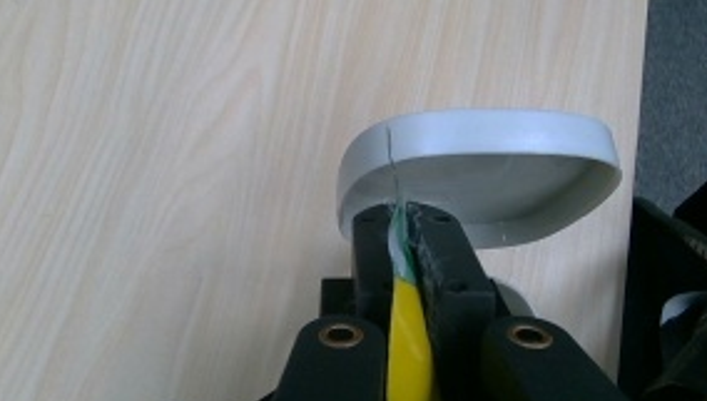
the point at <128, 300> distance from lens (meters): 0.279
far object the point at <392, 135> vs the bag at pixel <404, 337>: point at <392, 135>
the point at <514, 13> depth (from camera) (meters): 0.356
lens-to-point at <394, 66> distance (meters): 0.336
estimated depth of the point at <416, 237> (meters): 0.106
distance from camera to the point at <344, 349> (meters): 0.070
the point at <123, 389> z-depth (meters): 0.266
